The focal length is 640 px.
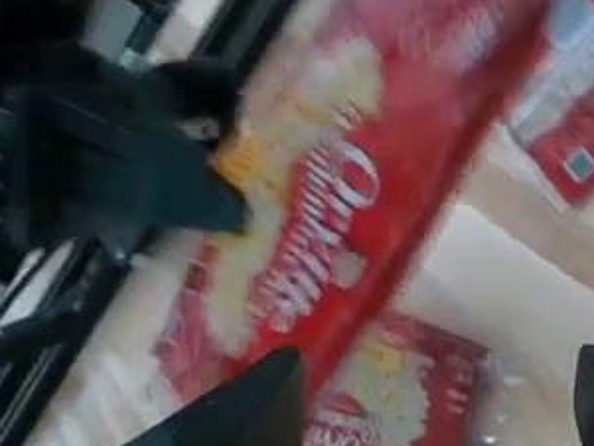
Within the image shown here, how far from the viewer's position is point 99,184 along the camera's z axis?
9.30 inches

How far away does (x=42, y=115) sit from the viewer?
0.23 m

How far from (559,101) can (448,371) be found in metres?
0.15

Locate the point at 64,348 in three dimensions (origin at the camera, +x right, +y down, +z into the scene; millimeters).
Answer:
(-194, 107, 562)

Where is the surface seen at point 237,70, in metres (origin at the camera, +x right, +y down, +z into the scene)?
(-0.044, -0.119, 0.517)

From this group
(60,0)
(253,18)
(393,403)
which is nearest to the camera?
(60,0)

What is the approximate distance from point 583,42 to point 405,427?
8.66 inches

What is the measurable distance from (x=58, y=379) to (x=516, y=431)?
42.3cm

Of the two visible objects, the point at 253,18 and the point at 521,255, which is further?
the point at 253,18

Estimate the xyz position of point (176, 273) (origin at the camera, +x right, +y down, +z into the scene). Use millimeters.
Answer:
(-92, 40, 513)

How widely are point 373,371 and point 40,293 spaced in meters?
0.37

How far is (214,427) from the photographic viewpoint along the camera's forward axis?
0.243 ft

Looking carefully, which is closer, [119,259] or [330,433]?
[330,433]

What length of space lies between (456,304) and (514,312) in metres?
0.03

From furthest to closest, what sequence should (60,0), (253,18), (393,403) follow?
(253,18)
(393,403)
(60,0)

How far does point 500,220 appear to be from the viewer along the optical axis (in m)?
0.33

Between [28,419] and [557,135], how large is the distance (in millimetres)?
502

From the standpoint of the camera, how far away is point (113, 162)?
232 millimetres

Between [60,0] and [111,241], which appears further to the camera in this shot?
[111,241]

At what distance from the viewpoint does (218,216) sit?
0.702ft

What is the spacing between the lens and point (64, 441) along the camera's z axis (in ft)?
1.80

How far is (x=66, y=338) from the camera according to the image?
21.93 inches

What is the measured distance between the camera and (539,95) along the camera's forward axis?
13.06 inches
